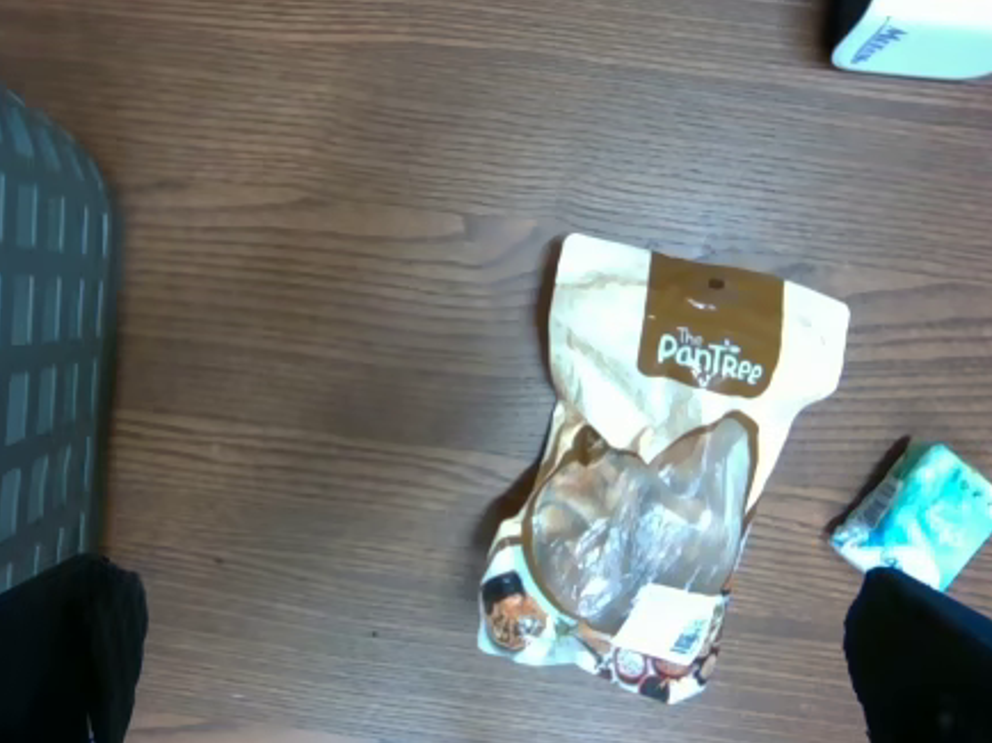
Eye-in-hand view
Q: In a left-right flipped copy of this image, is the barcode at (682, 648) to the left or right of the gripper?
A) right
B) left
A: B
Q: Nudging the barcode sideways with fingers on its right side in the camera's view: toward the gripper or away from the gripper?
A) toward the gripper
B) away from the gripper
A: A
Q: Turn the image upside down: which of the packet at (693, 346) or the barcode would now appear higher?
A) the packet
B) the barcode
A: B
